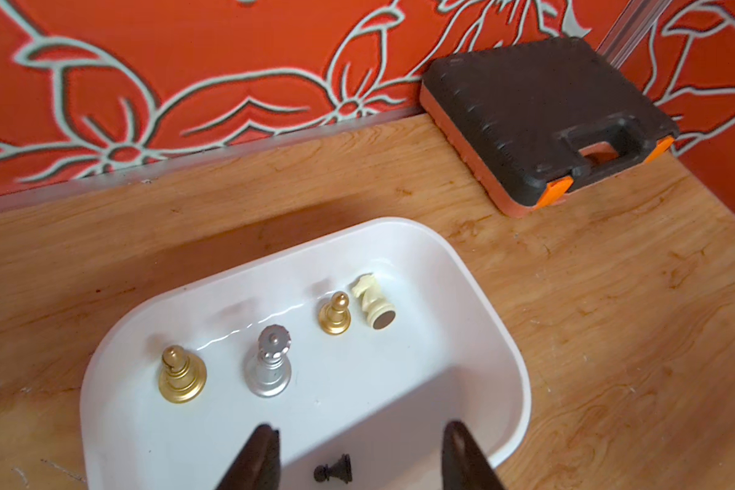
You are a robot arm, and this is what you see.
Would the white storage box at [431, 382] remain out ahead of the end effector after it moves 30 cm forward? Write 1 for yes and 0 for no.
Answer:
0
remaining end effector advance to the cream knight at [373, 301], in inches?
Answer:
7.7 in forward.
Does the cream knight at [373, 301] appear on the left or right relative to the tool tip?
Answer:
My answer: right.
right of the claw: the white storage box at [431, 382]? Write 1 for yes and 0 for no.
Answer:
1
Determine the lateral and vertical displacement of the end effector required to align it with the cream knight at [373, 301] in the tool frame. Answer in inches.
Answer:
To center the cream knight at [373, 301] on the tool axis, the gripper moves 0.5 in right and 4.7 in down.
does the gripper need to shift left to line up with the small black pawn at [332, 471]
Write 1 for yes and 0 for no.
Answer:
1
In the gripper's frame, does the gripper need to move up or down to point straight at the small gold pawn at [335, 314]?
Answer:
In gripper coordinates, the vertical direction toward the small gold pawn at [335, 314] is down.
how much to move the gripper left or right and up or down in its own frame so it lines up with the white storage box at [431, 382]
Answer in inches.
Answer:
It's 2.2 in right and 6.5 in down in the gripper's frame.
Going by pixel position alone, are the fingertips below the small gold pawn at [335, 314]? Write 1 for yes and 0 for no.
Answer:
1.
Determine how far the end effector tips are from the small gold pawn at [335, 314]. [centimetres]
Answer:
Close to 21.4 cm.
